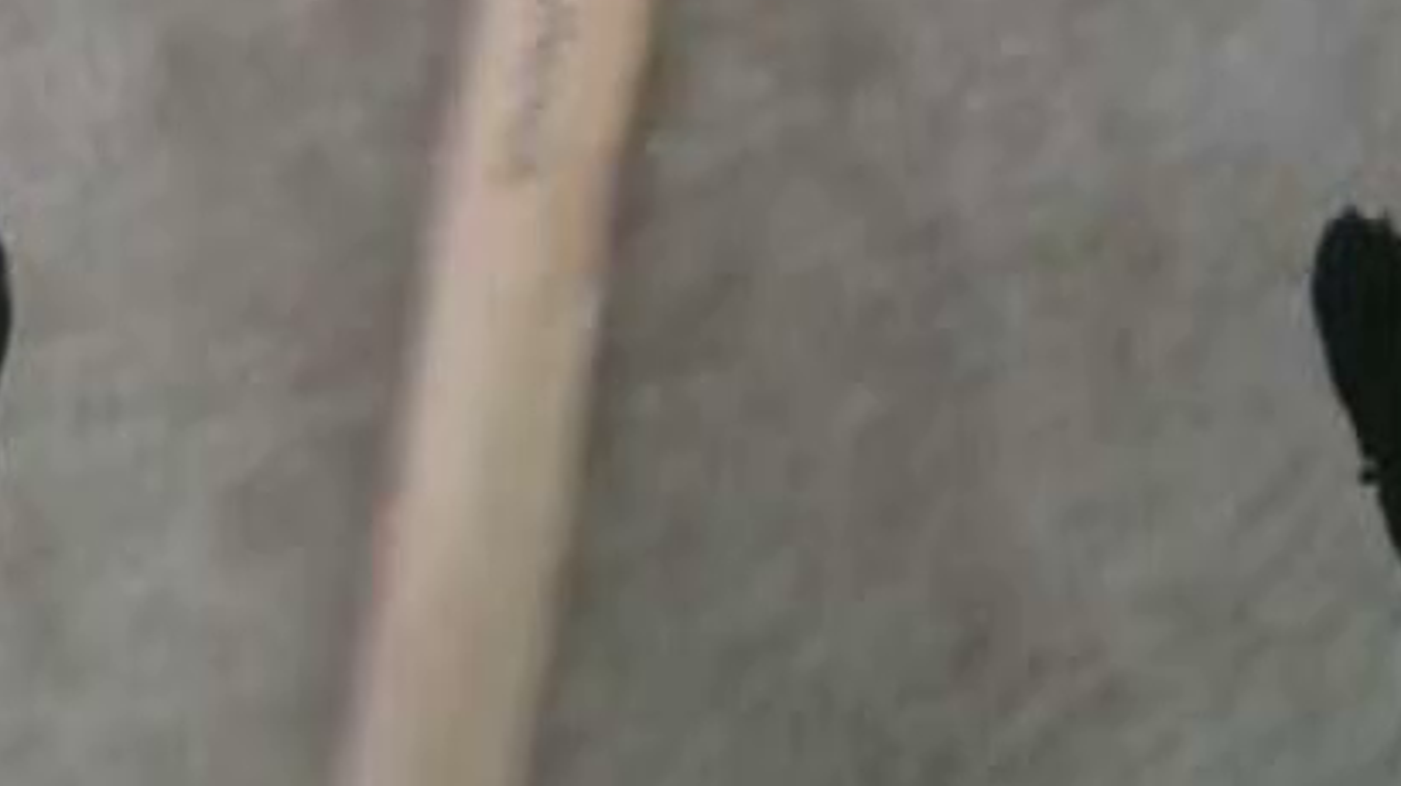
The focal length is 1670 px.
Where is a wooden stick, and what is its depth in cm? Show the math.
Position in the image: (534, 199)
Endpoints: (435, 202), (614, 234)
Apparent span = √((614 - 435)² + (234 - 202)²) = 182 px
Actual span ≈ 1.8 cm
Distance = focal length × actual span / apparent span = 1670 × 1.8 / 182 = 16.5 cm
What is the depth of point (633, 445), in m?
0.167
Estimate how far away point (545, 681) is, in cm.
16.7
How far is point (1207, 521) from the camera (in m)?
0.158
